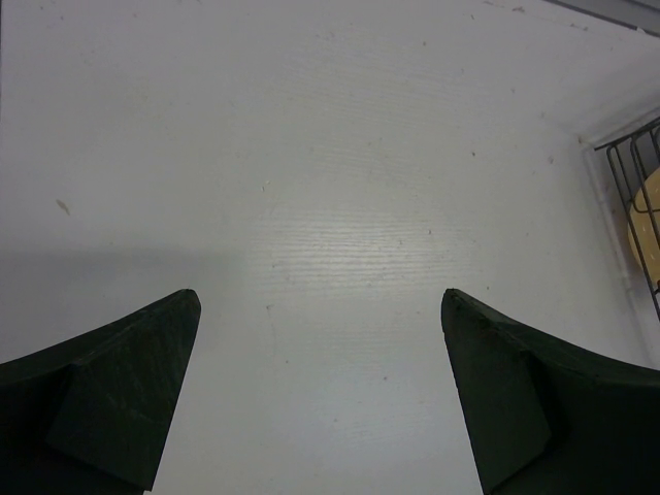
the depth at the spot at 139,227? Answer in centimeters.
about 28.0 cm
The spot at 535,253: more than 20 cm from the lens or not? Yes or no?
yes
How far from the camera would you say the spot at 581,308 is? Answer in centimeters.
about 42.8 cm
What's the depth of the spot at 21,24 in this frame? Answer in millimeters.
about 254 mm
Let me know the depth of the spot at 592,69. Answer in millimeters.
about 422 mm
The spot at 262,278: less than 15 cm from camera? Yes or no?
no
